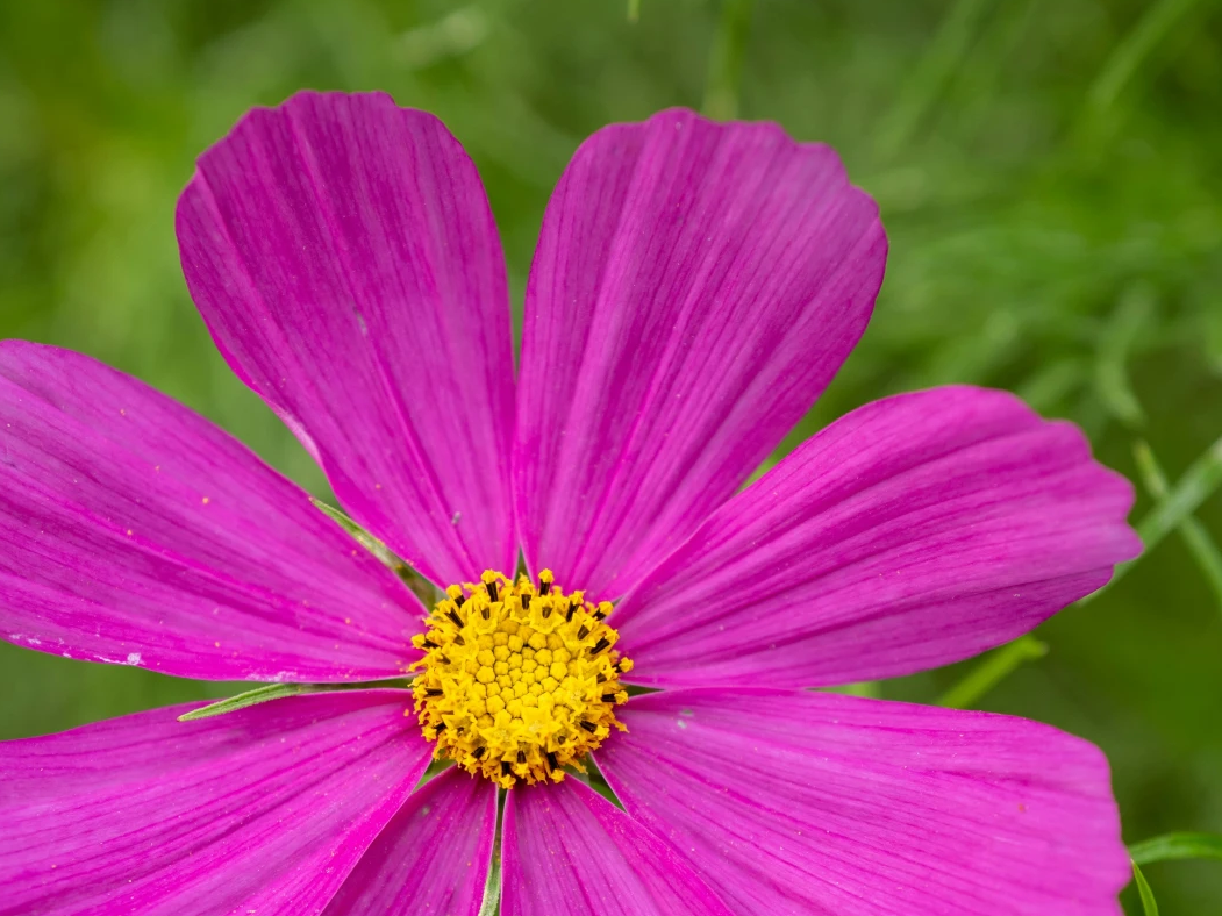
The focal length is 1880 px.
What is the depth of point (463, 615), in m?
0.115
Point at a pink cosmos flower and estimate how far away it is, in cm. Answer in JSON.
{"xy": [506, 694], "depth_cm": 11.2}
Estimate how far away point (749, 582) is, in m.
0.113
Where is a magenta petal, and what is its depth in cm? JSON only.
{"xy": [141, 856], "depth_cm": 10.8}
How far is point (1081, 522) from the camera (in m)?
0.104
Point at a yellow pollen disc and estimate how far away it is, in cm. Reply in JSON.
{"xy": [517, 678], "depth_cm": 11.3}
